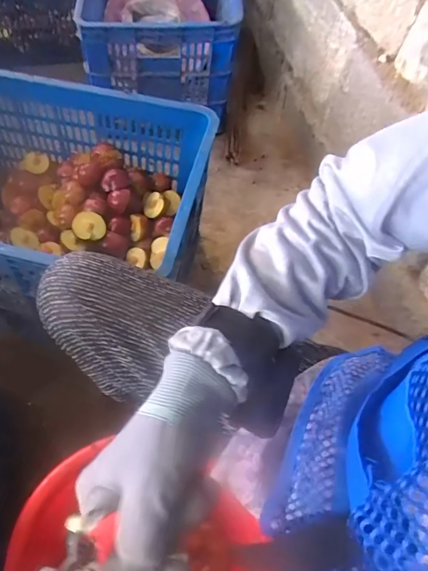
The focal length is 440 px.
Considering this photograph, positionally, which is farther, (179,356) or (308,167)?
(308,167)

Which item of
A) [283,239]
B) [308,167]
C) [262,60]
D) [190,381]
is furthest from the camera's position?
[262,60]

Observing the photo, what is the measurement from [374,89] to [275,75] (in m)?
0.47

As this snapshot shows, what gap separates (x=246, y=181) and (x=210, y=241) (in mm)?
208

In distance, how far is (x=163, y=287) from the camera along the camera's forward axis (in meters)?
0.43

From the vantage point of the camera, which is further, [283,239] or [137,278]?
[137,278]

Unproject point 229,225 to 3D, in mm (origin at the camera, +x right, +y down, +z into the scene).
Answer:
(29, -138, 1024)

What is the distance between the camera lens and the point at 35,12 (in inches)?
47.51

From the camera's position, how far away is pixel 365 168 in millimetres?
302

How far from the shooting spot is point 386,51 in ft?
2.56

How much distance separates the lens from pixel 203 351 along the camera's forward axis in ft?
0.93

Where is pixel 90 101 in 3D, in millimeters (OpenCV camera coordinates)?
(-225, -330, 767)

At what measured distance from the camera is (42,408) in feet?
2.45

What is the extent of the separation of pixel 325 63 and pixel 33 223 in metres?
0.66

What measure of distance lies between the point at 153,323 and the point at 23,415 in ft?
1.53

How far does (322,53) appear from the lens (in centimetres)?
93.8

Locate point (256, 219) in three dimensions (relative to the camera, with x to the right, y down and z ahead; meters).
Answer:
(0.090, -0.152, 1.039)

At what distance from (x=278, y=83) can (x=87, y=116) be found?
573 mm

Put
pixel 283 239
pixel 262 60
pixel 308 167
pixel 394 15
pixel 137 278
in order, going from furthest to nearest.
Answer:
1. pixel 262 60
2. pixel 308 167
3. pixel 394 15
4. pixel 137 278
5. pixel 283 239

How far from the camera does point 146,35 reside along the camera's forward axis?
91.0cm

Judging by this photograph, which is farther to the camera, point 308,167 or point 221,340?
point 308,167

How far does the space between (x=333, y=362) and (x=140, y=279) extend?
0.20 m

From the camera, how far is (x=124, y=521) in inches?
8.89
